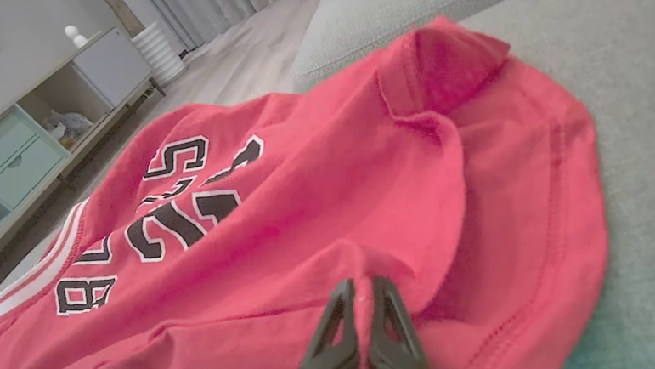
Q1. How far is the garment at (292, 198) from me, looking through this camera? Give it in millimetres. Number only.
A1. 183

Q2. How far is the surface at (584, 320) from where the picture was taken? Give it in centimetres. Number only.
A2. 10.1

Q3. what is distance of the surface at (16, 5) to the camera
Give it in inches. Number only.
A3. 109.3

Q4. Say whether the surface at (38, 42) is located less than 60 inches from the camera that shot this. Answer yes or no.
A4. No.

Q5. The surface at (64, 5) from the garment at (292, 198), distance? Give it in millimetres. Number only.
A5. 3542

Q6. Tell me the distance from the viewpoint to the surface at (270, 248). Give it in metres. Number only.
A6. 0.183

